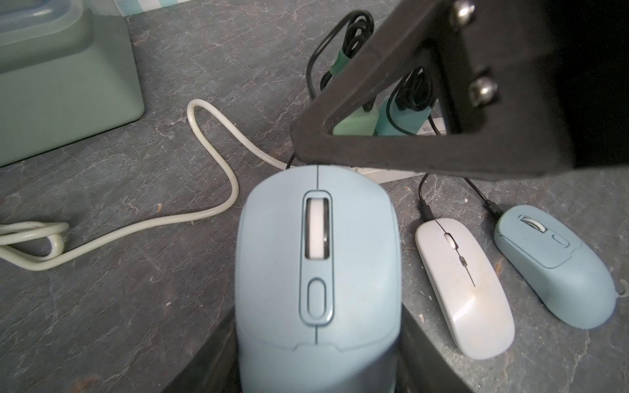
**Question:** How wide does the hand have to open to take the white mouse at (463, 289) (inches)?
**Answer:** From the image, the width of the white mouse at (463, 289) is estimated at 2.2 inches.

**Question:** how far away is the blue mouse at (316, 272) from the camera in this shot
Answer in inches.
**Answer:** The depth of the blue mouse at (316, 272) is 2.6 inches.

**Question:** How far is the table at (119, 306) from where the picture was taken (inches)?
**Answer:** The table has a depth from the camera of 7.4 inches.

